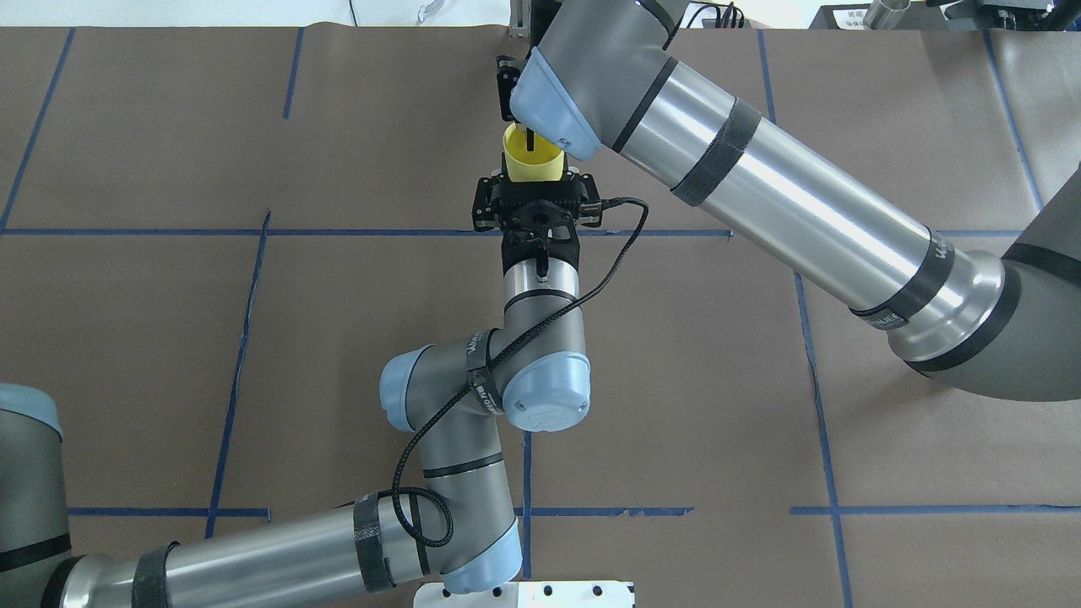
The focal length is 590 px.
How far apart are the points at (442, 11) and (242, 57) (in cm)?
39.7
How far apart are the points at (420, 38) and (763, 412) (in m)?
0.829
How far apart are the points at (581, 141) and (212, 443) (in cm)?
66.7
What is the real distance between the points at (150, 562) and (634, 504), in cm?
52.3
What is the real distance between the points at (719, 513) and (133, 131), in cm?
105.9
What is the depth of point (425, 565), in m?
0.507
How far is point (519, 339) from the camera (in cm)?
51.6
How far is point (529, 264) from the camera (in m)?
0.559
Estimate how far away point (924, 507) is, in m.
0.764
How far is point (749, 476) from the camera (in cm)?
77.5
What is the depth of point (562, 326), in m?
0.521
